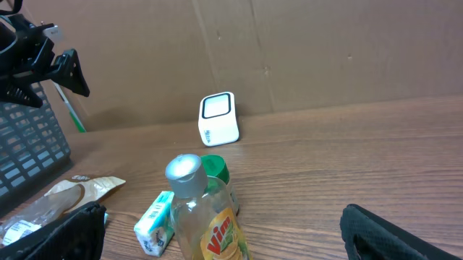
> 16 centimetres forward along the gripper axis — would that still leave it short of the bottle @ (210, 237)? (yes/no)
no
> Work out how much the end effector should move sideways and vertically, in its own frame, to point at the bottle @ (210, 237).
left by 1.7 centimetres, then down by 9.4 centimetres
